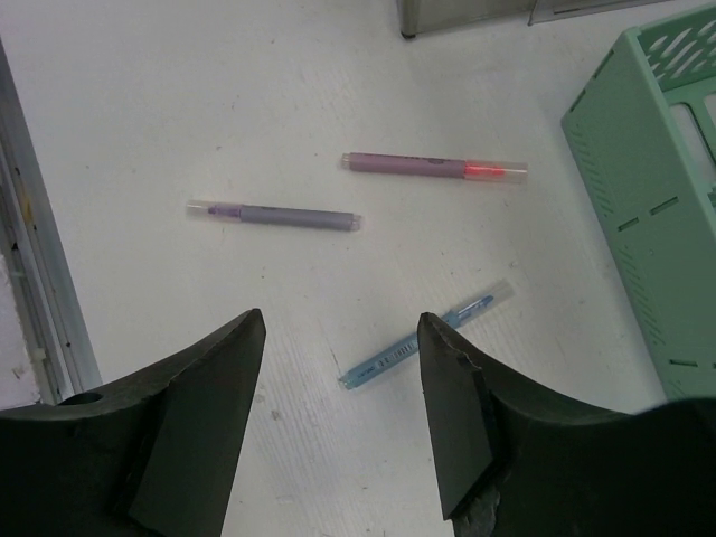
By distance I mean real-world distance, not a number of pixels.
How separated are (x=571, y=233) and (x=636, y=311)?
0.198 ft

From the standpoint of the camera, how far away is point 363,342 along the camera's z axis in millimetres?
281

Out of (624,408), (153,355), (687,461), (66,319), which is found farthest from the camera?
(66,319)

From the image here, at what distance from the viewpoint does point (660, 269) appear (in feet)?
0.744

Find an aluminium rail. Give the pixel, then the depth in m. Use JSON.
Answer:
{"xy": [34, 280], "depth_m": 0.323}

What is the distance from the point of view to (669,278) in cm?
22.2

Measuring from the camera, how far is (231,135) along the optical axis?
0.314m

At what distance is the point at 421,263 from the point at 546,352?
95mm

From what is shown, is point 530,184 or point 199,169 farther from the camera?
point 199,169

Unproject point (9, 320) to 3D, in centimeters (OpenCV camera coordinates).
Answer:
(-24.8, 3.2, 30.8)

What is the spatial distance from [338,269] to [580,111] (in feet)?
0.577

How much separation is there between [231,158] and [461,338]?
24.5cm

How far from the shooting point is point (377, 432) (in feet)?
0.894

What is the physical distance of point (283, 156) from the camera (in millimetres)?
307

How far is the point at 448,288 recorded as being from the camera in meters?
0.280

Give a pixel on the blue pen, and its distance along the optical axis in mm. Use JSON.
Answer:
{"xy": [393, 355], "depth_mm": 270}

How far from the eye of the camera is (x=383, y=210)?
0.293 meters

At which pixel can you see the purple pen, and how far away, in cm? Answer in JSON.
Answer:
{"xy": [274, 214], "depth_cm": 29.5}

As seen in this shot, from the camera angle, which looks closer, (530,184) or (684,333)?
(684,333)

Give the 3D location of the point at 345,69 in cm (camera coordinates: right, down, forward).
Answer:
(-0.9, -14.6, 31.1)
